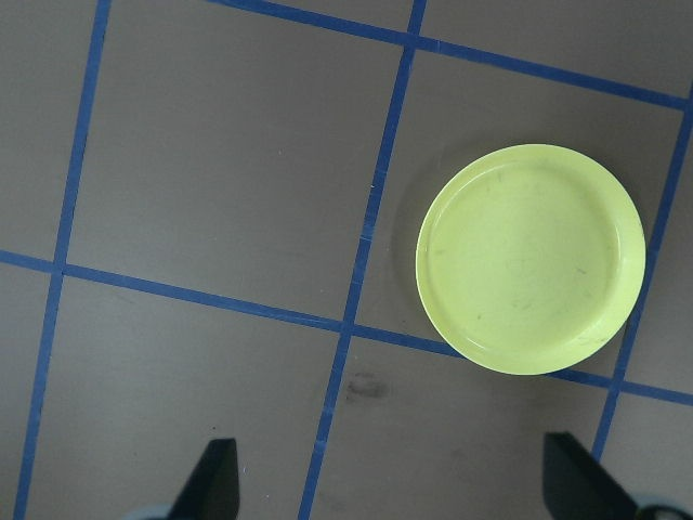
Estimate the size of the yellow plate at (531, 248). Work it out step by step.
Actual size ≈ 18.5 cm
Edges: (530, 144), (530, 373)
Size in the image = 373 - 144 = 229 px
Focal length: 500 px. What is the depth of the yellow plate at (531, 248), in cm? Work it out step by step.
Distance = focal length · actual size / size in the image = 500 · 18.5 / 229 = 40.4 cm
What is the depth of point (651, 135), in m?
0.41
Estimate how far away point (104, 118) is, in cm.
39.9
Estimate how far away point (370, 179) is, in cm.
40.7
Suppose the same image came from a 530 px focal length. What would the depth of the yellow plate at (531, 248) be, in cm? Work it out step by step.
Distance = focal length · actual size / size in the image = 530 · 18.5 / 229 = 42.8 cm
